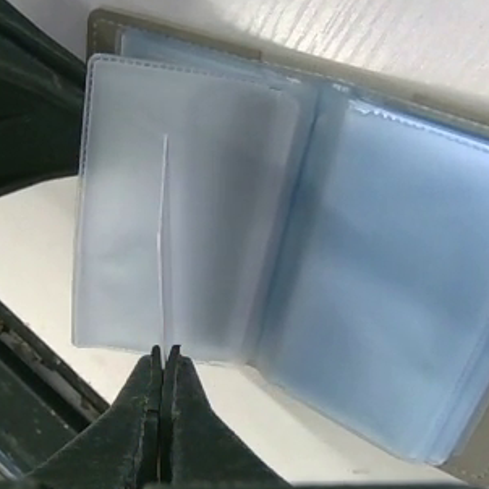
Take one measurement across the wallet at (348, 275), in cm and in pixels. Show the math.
Actual size ≈ 9.8 cm
Opposite edges: (311, 405), (403, 85)
Size in pixels = √((403 - 311)² + (405 - 85)²) = 333 px
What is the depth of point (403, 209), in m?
0.160
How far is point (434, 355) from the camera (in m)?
0.171
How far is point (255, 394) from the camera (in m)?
0.229
